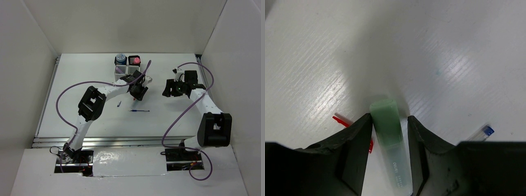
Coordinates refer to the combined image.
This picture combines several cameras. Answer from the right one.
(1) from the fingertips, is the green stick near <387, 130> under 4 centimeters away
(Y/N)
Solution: Y.
